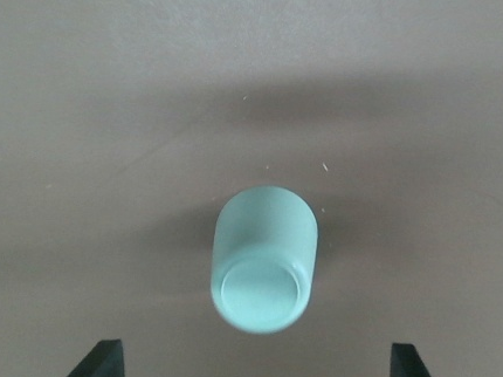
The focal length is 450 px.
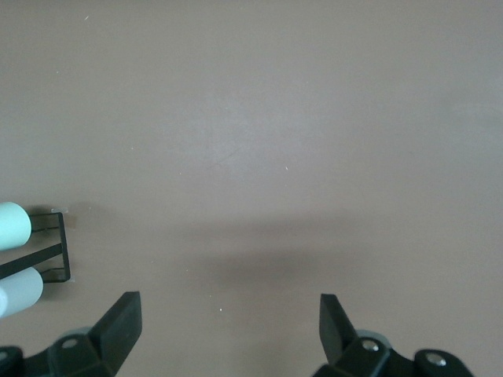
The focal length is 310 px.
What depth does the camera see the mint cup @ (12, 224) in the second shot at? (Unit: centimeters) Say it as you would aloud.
forty-six centimetres
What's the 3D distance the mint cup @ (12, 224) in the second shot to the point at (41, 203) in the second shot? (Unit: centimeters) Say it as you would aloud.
eleven centimetres
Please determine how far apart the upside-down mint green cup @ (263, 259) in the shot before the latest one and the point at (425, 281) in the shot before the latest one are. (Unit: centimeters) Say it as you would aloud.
sixteen centimetres
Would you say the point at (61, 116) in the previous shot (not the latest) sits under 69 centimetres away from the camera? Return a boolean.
true
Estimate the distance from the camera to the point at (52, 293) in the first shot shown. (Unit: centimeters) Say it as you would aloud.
thirty-six centimetres
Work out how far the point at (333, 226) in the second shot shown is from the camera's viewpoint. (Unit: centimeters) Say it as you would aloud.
fifty-seven centimetres
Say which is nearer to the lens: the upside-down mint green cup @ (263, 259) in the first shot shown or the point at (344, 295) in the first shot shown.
the upside-down mint green cup @ (263, 259) in the first shot shown
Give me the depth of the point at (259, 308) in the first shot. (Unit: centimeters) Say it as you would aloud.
twenty-six centimetres
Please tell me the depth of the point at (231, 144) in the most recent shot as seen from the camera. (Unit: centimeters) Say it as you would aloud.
fifty-six centimetres
